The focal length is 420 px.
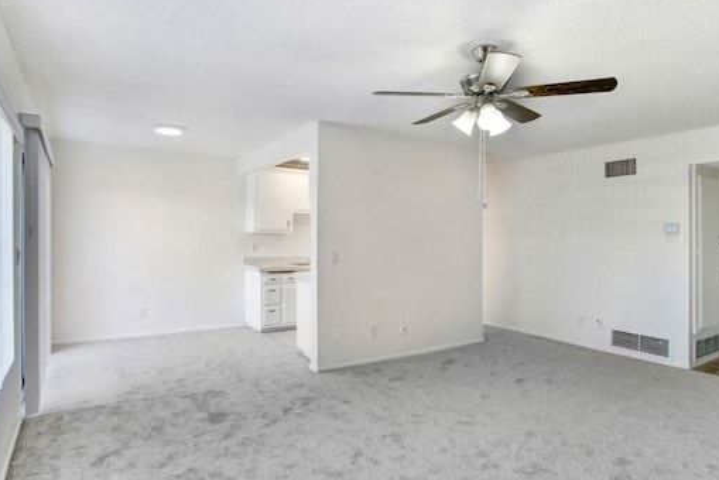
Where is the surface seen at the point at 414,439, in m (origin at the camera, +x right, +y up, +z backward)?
(0.35, -1.28, -2.68)

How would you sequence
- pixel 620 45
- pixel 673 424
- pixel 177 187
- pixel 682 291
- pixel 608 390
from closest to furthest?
pixel 620 45
pixel 673 424
pixel 608 390
pixel 682 291
pixel 177 187

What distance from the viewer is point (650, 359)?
462cm

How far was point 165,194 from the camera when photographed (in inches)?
215

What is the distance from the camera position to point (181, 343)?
16.1 feet

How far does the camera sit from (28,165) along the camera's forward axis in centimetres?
288

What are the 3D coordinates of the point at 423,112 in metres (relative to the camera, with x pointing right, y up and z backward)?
(0.55, 1.13, -3.69)

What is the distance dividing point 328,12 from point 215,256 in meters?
4.43

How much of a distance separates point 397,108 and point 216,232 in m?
3.41

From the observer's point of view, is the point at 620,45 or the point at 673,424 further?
the point at 673,424

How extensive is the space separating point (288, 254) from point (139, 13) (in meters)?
4.54

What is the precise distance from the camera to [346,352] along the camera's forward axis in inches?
164

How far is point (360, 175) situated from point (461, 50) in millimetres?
1975

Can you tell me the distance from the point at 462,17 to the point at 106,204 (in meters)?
4.80

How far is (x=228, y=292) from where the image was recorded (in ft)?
19.3

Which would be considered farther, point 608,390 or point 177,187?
point 177,187

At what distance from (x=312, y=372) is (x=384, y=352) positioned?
2.84ft

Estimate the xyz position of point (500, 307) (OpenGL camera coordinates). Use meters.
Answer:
(2.06, -0.98, -6.18)

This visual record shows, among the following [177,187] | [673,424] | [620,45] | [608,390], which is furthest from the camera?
[177,187]

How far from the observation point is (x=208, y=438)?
8.59 feet

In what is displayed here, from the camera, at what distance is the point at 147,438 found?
2606mm

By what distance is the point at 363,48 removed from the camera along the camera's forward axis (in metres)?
2.44

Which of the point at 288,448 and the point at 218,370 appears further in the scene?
the point at 218,370
